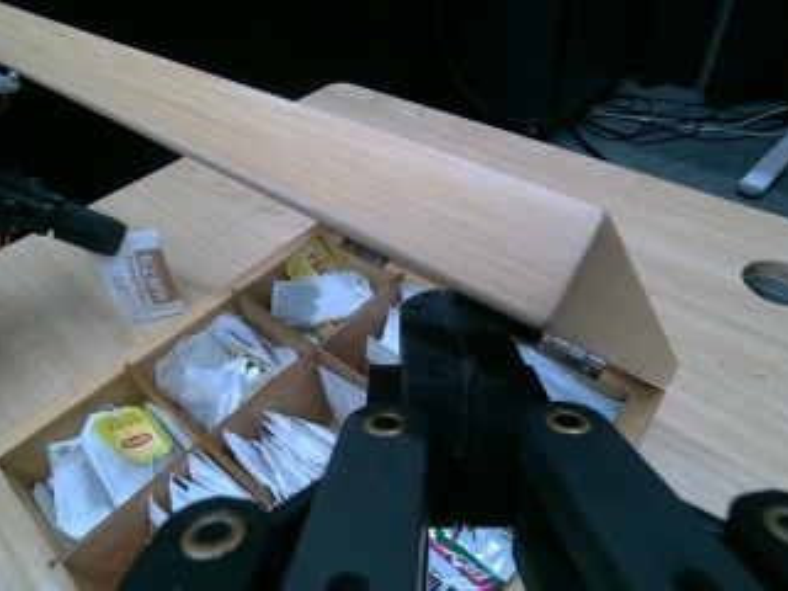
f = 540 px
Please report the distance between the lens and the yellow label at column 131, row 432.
25.9 centimetres
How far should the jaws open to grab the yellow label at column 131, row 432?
2.3 centimetres
